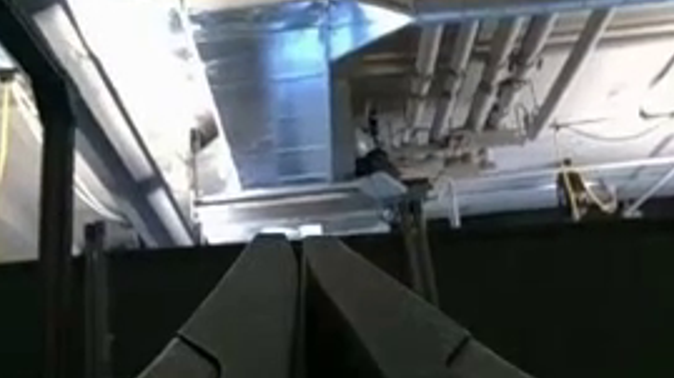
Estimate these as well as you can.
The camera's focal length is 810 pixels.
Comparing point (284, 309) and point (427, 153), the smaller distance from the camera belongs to point (284, 309).
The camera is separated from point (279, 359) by 7.2 centimetres.
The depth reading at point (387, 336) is 7.7 centimetres.
